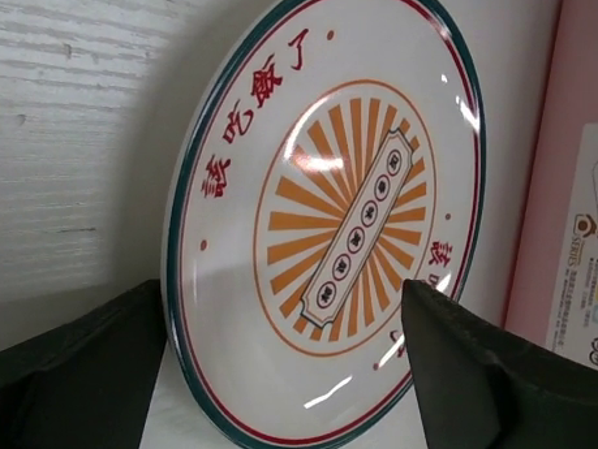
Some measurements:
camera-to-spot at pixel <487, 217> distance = 304 millimeters
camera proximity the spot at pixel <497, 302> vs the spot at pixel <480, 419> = the spot at pixel <480, 419>
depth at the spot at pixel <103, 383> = 104 millimeters
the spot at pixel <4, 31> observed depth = 109 millimeters
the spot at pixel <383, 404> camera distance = 228 millimeters
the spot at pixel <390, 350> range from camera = 240 millimeters
